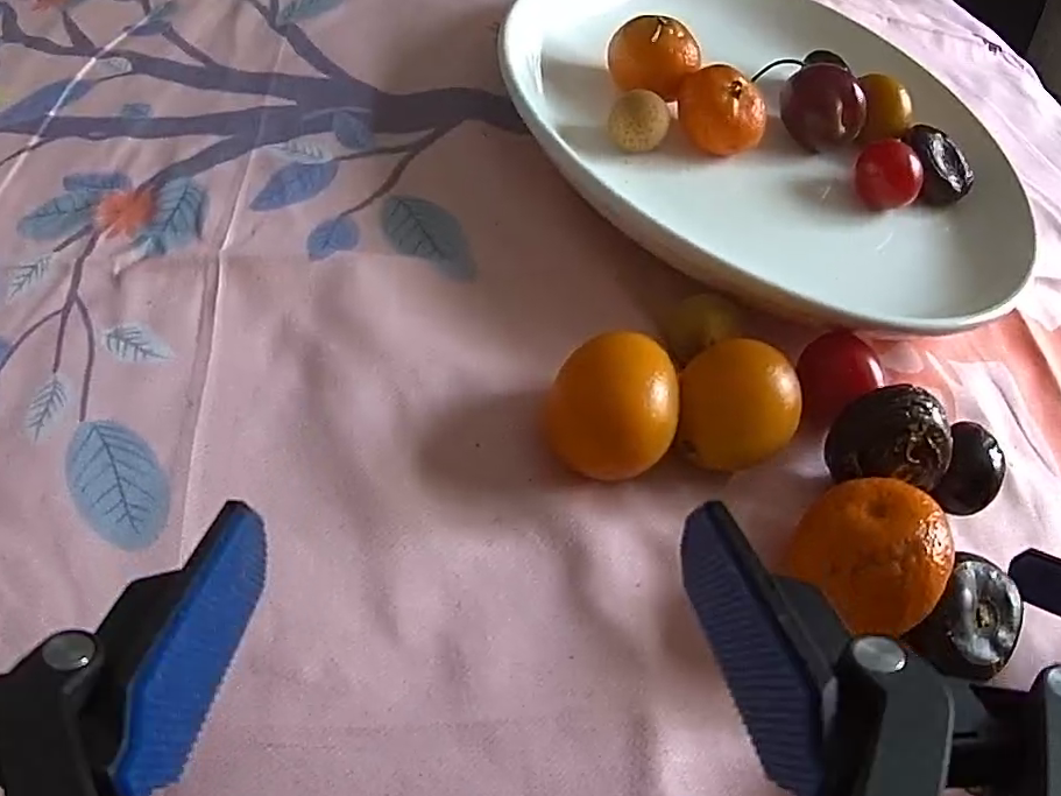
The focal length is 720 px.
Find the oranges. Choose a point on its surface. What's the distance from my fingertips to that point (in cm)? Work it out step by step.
Where the fingertips would meet: pixel (468, 508), depth ≈ 13.1 cm
Oranges: pixel (614, 403), depth ≈ 17.1 cm
Ahead = object depth - fingertip depth = 17.1 - 13.1 = 4.0 cm
Right of the fingertips ≈ 3.5 cm
Down from the fingertips ≈ -1.5 cm
Distance = √(ahead² + right² + down²) = √(4.0² + 3.5² + (-1.5)²) = 5.5 cm
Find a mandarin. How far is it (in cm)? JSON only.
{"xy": [874, 555], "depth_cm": 14.2}
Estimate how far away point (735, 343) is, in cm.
18.5
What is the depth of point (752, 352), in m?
0.18
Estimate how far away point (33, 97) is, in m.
0.28
